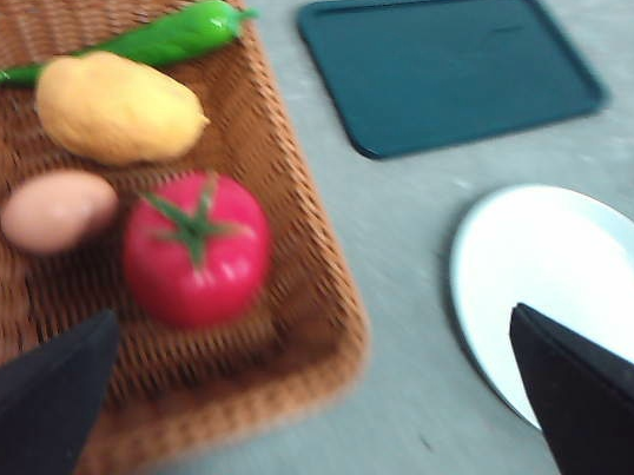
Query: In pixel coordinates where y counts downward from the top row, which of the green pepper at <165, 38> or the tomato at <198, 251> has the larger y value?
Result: the tomato
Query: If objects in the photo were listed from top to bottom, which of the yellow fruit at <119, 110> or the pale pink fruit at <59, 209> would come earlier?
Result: the yellow fruit
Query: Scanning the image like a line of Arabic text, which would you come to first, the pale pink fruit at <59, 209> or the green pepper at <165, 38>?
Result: the green pepper
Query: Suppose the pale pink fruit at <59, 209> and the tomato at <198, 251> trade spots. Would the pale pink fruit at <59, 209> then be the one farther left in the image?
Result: no
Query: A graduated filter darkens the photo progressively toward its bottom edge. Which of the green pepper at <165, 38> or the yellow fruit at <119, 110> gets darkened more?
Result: the yellow fruit
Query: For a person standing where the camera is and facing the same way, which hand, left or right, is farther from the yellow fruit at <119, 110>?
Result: right
